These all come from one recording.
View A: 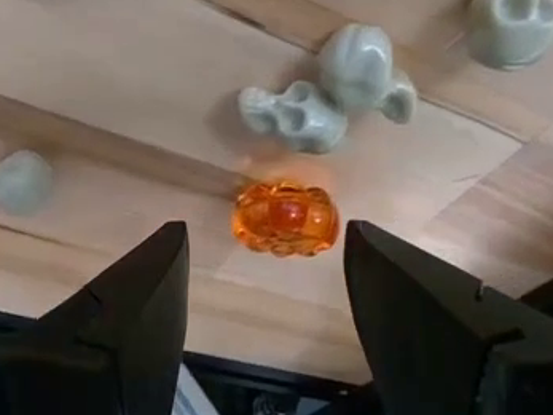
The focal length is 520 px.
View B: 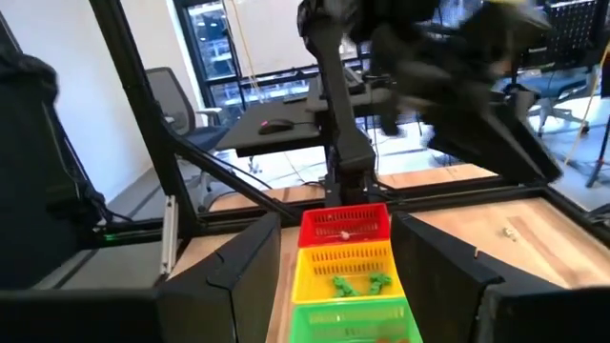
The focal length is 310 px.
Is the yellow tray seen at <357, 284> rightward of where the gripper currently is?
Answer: yep
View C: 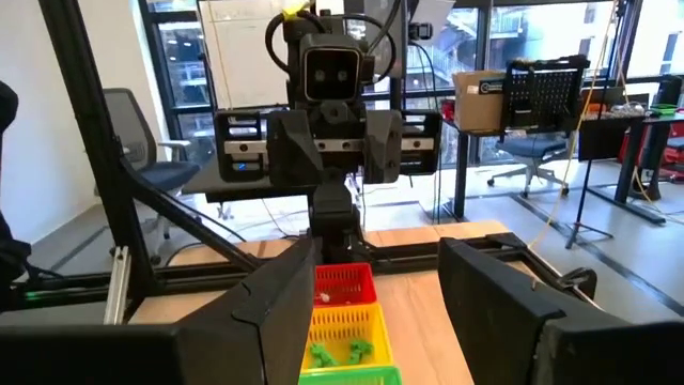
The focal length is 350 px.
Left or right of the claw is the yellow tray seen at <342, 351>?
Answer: left
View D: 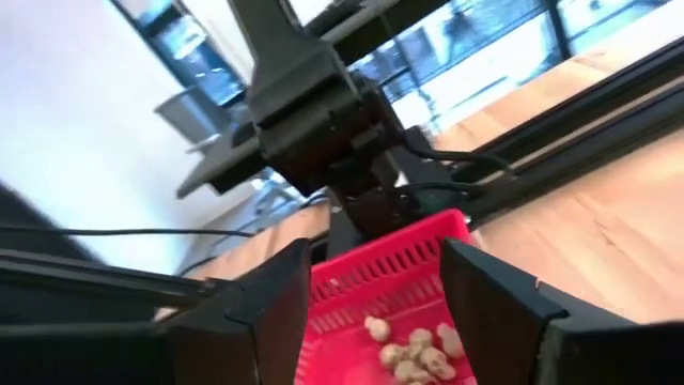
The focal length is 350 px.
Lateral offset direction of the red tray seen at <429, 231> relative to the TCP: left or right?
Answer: right
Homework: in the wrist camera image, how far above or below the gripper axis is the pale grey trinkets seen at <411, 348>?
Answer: down: 0.10 m
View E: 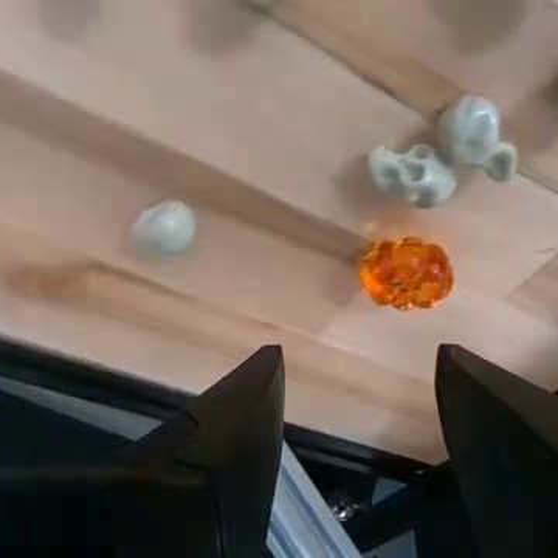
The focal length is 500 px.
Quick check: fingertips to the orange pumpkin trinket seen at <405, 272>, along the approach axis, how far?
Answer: 0.02 m
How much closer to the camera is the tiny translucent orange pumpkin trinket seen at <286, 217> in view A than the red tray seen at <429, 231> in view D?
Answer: 0.10 m
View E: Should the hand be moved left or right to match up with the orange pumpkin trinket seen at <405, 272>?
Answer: right
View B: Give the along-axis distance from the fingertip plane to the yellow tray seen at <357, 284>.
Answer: 0.29 m
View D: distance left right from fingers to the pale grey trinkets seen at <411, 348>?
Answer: right: 0.03 m
